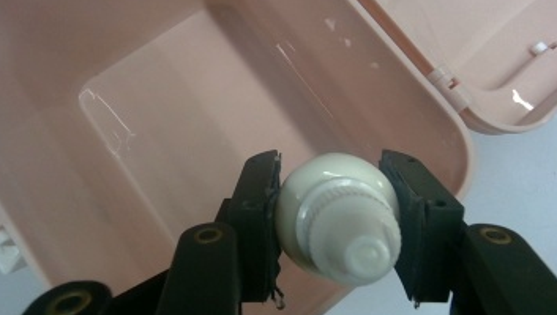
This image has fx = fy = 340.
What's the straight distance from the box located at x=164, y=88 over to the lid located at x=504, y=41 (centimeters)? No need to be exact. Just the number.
23

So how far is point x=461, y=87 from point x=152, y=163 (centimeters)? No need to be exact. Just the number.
21

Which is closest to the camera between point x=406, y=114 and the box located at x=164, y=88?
point x=406, y=114

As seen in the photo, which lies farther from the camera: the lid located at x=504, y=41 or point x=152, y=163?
point x=152, y=163

